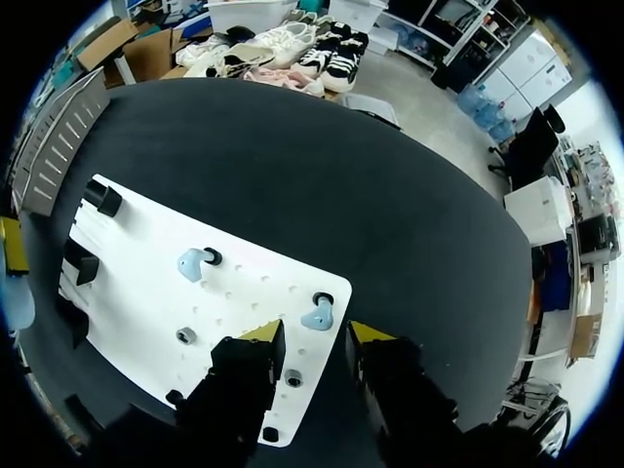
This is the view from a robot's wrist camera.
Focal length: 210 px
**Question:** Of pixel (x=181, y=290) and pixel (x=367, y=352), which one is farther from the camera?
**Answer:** pixel (x=181, y=290)

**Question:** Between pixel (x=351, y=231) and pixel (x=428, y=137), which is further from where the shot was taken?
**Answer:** pixel (x=428, y=137)

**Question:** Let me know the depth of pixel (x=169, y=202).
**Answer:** 13.8 centimetres

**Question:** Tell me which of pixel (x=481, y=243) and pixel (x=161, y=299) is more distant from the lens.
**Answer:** pixel (x=481, y=243)

